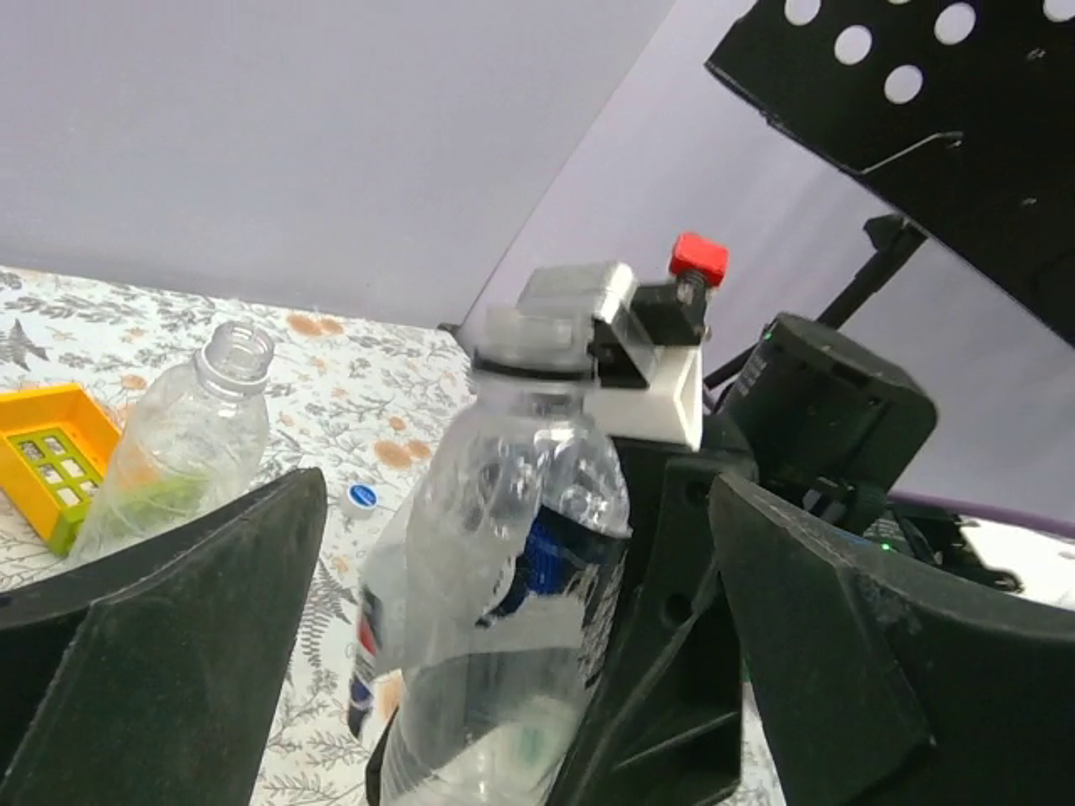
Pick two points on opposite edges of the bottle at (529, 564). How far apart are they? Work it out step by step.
True size ≈ 5.1 cm
Opposite edges: (406, 553), (620, 573)
Size in pixels = √((620 - 406)² + (573 - 553)²) = 215 px
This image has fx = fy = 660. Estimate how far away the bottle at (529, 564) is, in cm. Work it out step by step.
Distance from the camera = focal length × true size / size in pixels = 660 × 5.1 / 215 = 15.7 cm
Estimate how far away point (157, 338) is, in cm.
58.2
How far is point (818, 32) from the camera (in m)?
0.435
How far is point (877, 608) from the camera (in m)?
0.081
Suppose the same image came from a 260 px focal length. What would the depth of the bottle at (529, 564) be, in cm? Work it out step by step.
Distance from the camera = focal length × true size / size in pixels = 260 × 5.1 / 215 = 6.2 cm
